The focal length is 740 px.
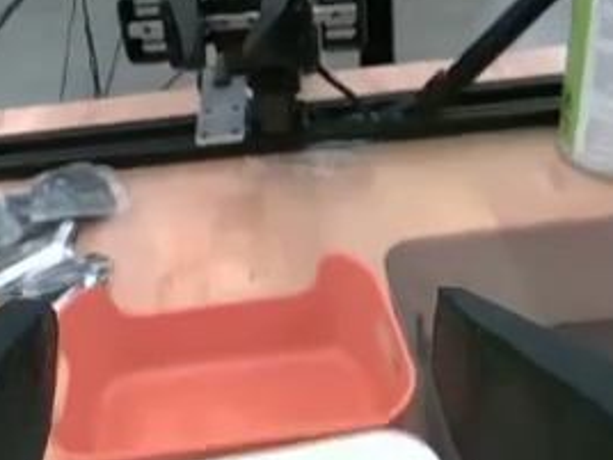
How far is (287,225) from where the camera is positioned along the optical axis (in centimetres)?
65.8

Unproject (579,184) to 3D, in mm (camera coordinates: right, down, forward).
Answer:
(228, -41, 681)

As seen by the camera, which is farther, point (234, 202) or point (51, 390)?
point (234, 202)

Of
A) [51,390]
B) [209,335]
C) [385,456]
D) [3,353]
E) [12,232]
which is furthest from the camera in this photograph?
[12,232]

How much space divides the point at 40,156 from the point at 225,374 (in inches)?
14.92

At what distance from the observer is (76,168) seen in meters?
0.732

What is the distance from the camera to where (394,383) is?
0.442 metres

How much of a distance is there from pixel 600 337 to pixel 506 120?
0.958 ft

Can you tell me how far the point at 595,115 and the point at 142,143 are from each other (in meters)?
0.424

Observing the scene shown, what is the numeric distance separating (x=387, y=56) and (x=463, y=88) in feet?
1.083

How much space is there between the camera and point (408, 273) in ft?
1.936

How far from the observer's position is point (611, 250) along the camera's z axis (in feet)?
1.950

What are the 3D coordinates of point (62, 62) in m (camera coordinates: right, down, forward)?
(-1.056, -0.724, 3.057)

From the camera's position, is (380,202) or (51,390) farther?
(380,202)

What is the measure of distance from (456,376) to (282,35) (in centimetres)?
43.5

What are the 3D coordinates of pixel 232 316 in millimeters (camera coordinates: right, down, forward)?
(-52, 58, 504)

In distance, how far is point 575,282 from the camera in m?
0.571

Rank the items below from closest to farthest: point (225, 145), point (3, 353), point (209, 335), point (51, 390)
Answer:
point (3, 353), point (51, 390), point (209, 335), point (225, 145)

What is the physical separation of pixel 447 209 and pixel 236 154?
221mm

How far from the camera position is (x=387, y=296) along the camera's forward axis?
456 mm

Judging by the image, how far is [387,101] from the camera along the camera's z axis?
2.596 ft

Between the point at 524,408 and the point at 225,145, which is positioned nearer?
the point at 524,408

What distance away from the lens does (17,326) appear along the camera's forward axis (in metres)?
0.087
